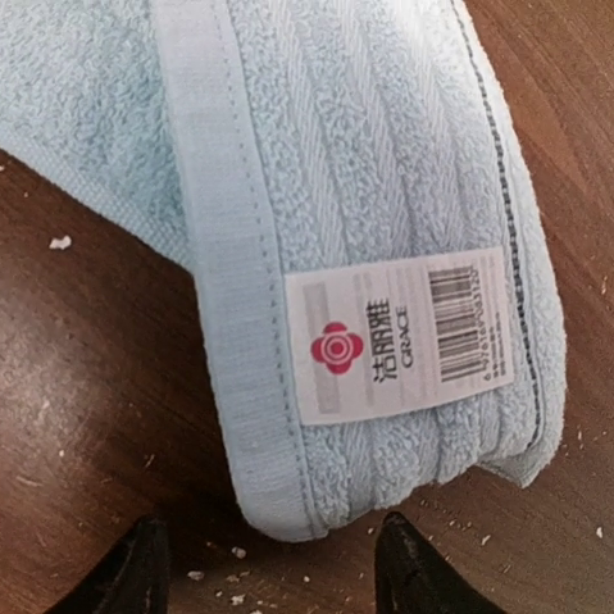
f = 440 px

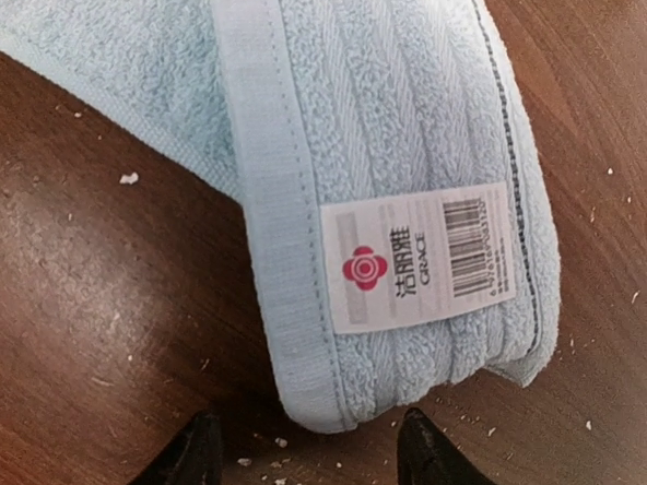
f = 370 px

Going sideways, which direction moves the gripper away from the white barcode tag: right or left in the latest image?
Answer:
Left
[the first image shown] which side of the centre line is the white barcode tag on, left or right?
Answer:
Right
